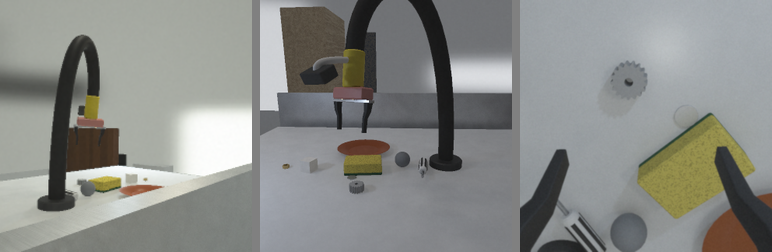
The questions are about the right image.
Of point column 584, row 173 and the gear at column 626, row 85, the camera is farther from point column 584, row 173.
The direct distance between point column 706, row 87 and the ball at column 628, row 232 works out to 0.173 metres.
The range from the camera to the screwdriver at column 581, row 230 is 0.306 metres.
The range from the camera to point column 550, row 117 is 0.269 metres.
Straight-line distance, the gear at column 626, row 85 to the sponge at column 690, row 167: 0.097 metres.
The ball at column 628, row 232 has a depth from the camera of 0.281 metres.
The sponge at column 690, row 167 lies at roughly 0.250 metres from the camera.
